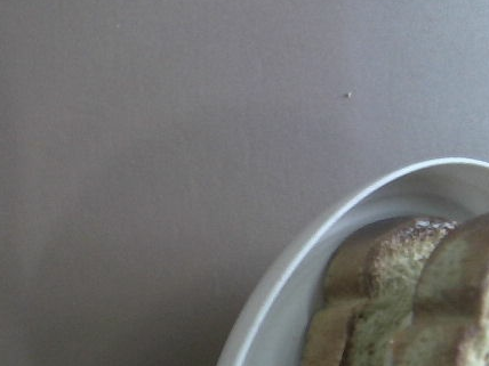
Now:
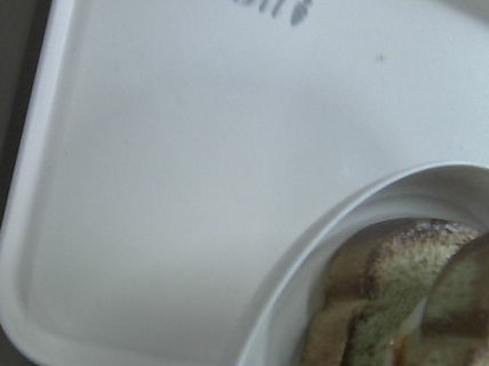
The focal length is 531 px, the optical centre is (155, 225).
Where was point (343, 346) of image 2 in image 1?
moved
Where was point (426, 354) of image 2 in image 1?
moved
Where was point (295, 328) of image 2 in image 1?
moved
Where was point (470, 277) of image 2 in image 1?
moved
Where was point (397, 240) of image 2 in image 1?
moved
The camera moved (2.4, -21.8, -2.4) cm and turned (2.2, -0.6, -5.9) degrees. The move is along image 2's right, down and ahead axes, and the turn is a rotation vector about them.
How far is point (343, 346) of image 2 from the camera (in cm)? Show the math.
Match in image 1: it moved, so can't triangulate
Depth by eye ≈ 16.2 cm
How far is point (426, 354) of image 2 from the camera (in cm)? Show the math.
Match in image 1: it moved, so can't triangulate
Depth by eye ≈ 14.4 cm
